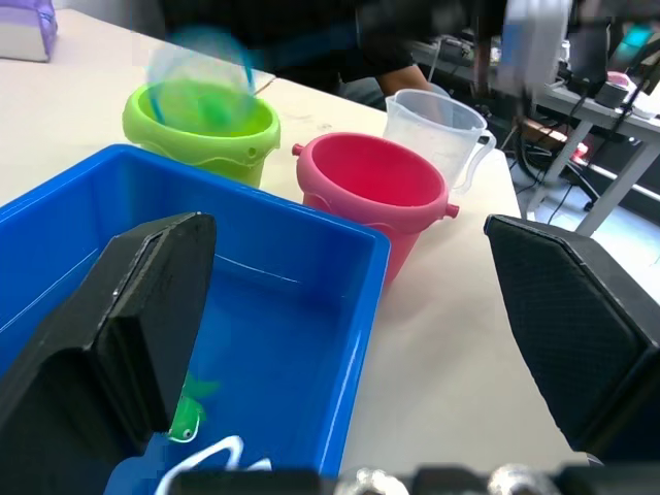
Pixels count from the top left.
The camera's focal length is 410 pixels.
The range from the camera to the spot at (319, 431) is 15.2 centimeters.
Comparing the spot at (138, 420) and the cup near (442, 128), the more distant object is the cup near (442, 128).
In camera coordinates, the spot at (156, 112) has a depth of 29.1 centimeters.
From the look of it, the spot at (221, 140) is 27.7 centimeters from the camera.
The spot at (212, 419) appears at a camera distance of 20.5 centimeters.
